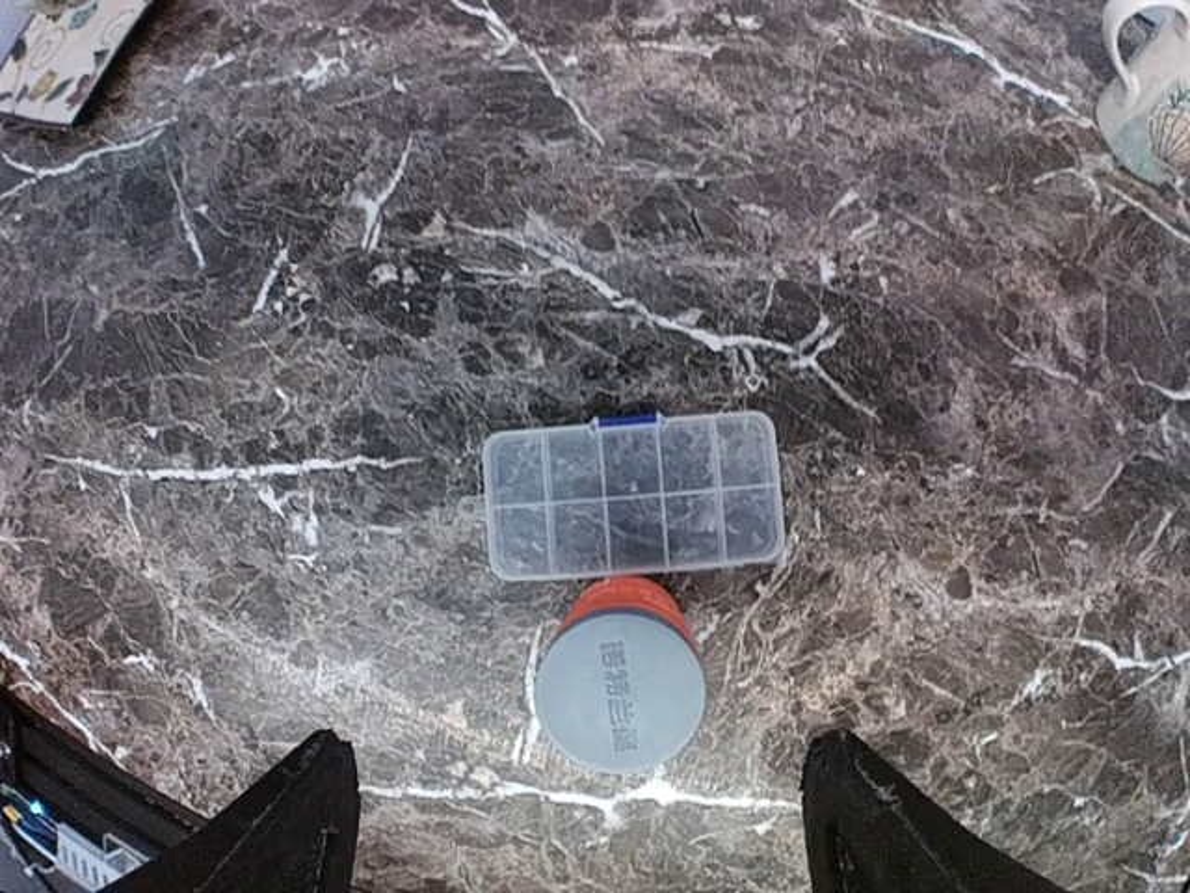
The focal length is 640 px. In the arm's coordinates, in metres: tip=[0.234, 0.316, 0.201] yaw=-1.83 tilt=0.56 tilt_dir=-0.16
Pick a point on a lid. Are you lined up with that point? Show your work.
Lid: at (621, 687)
Spot straight below the gripper: (600, 658)
Error right in the image: about 0.007 m
Error up in the image: about -0.010 m
Image right, in the arm's axes = (cos(yaw), sin(yaw)) = (cos(-1.83), sin(-1.83)) = (-0.256, -0.967)
Image up, in the arm's axes = (-sin(yaw), cos(yaw)) = (0.967, -0.256)
Move = error right * image right + error up * image up = 0.007 * (-0.256, -0.967) + (-0.010) * (0.967, -0.256) = (-0.011, -0.004) m
Target = tip + move = (0.234, 0.316) + (-0.011, -0.004) = (0.223, 0.312) m
Length of the move = sqrt((-0.011)^2 + (-0.004)^2) = 0.012 m
Lined up (within 0.02 m)? 0.012 < 0.02, so yes
